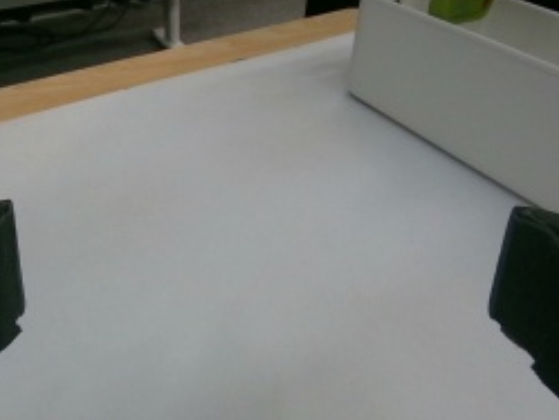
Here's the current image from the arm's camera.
Checking the spot at [259, 400] against the spot at [248, 216], the one with less depth is the spot at [259, 400].
The actual distance between the spot at [66, 5] and the spot at [259, 400] is close to 225.7 cm.
Looking at the spot at [70, 64] and the spot at [432, 329], the one further back is the spot at [70, 64].
From the viewpoint of this photo, the spot at [66, 5] is 203.3 cm away.
Taking the spot at [371, 369] as the reference, the spot at [57, 167] is farther away by 8.4 cm.
Between the spot at [371, 369] and the spot at [70, 64], the distance is 182.7 cm.
The 3D distance between the spot at [57, 167] and the spot at [248, 216] comes to 14.6 cm.
